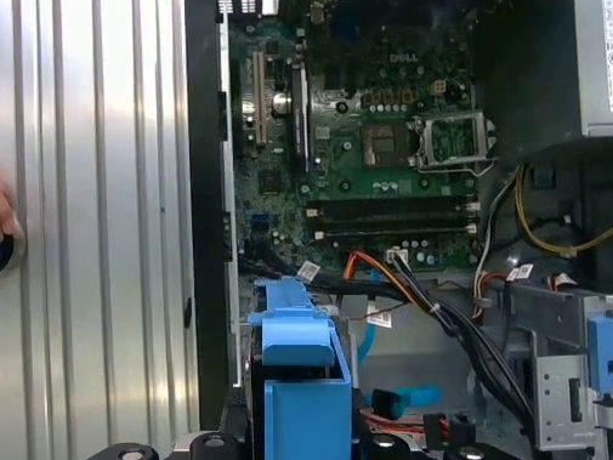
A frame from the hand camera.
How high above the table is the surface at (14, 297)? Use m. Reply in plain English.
Measured up from the table, the surface at (14, 297) is at 0.000m.

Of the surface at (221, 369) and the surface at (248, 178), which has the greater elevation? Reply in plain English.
Of the surface at (221, 369) and the surface at (248, 178), the surface at (221, 369) is higher.

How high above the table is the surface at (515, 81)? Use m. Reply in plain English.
The surface at (515, 81) is 0.077m above the table.

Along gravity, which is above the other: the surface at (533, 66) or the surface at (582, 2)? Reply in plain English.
Of the surface at (533, 66) and the surface at (582, 2), the surface at (582, 2) is higher.

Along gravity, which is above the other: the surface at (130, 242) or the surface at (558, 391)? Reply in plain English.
The one that's higher is the surface at (558, 391).

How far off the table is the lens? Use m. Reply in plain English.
The camera is 0.469m above the table.

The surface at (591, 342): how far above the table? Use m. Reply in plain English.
Relative to the table, the height of the surface at (591, 342) is 0.158m.

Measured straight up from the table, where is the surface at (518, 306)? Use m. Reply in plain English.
Relative to the table, the height of the surface at (518, 306) is 0.081m.

